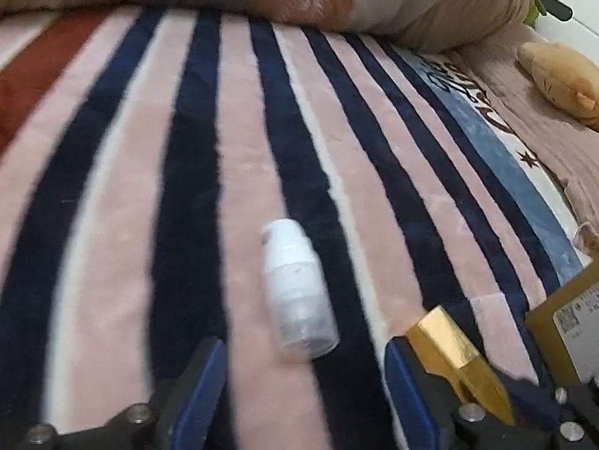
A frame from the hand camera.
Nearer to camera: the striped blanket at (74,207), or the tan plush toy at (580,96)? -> striped blanket
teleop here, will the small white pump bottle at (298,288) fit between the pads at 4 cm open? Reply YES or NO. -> YES
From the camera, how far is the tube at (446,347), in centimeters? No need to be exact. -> 15
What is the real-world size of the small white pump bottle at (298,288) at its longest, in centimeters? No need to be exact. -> 6
